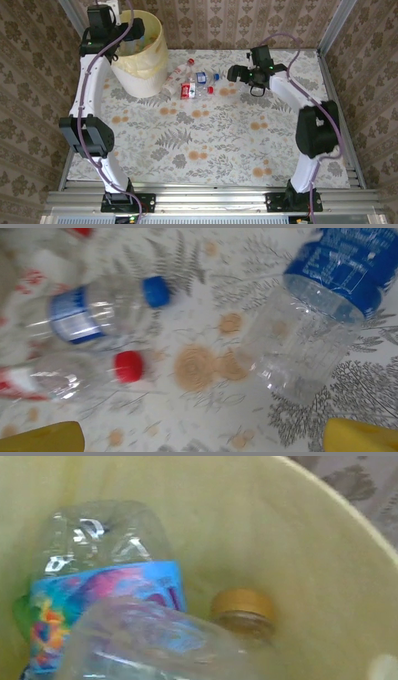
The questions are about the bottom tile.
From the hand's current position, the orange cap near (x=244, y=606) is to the right.
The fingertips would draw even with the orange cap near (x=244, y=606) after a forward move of 13.9 cm.
